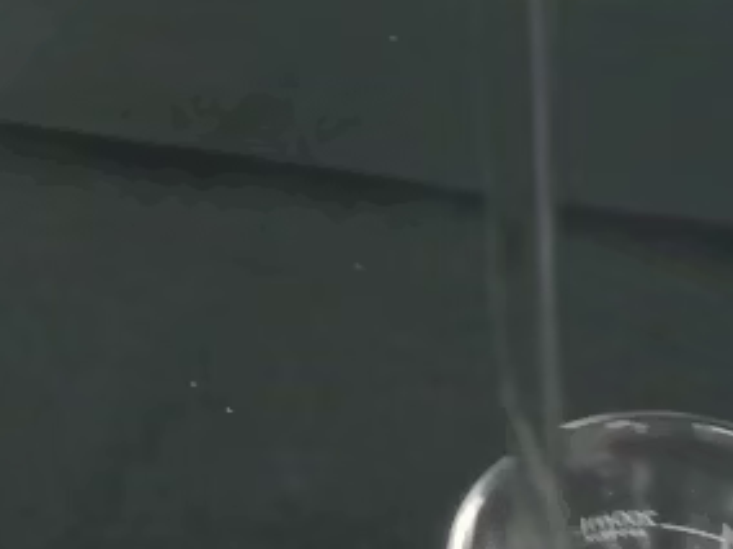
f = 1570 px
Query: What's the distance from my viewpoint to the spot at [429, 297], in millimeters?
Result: 446 mm
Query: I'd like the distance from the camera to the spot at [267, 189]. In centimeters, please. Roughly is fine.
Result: 49 cm
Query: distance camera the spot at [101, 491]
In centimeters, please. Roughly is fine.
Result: 40 cm
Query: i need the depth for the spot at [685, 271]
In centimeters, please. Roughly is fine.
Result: 44 cm
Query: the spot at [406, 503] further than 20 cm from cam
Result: yes
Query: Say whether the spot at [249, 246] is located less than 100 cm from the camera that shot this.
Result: yes
